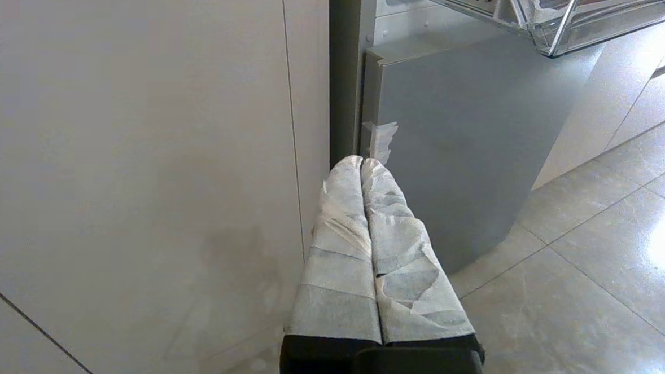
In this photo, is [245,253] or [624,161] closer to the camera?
[245,253]

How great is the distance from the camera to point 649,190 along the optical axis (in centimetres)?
141.0

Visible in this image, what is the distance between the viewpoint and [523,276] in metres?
1.131

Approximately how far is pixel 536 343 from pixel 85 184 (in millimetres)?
1105

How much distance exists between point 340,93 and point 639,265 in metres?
1.213

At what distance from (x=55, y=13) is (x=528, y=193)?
1126mm

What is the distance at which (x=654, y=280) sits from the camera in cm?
114.9

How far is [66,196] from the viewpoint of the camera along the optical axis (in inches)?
16.67

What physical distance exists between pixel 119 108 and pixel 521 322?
1100 mm

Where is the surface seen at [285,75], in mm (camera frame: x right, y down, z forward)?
(-64, -151, 499)

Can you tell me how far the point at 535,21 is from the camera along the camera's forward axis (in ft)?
1.267

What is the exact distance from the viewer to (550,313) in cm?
105.6

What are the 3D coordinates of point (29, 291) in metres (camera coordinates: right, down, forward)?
(-0.398, 0.138, 0.471)

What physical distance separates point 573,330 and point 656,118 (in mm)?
1148

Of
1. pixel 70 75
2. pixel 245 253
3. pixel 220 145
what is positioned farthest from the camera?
pixel 245 253

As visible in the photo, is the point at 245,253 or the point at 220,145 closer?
the point at 220,145

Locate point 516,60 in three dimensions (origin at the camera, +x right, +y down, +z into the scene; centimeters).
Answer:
(32.9, -22.6, 65.9)

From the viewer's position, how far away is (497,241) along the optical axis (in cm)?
118.0

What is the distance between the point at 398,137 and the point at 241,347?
0.638 meters

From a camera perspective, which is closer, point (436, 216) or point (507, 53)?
point (507, 53)

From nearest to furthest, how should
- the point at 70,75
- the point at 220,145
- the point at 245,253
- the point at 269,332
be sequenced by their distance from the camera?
the point at 70,75, the point at 220,145, the point at 245,253, the point at 269,332

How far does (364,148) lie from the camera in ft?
2.017

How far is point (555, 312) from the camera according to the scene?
1.059m
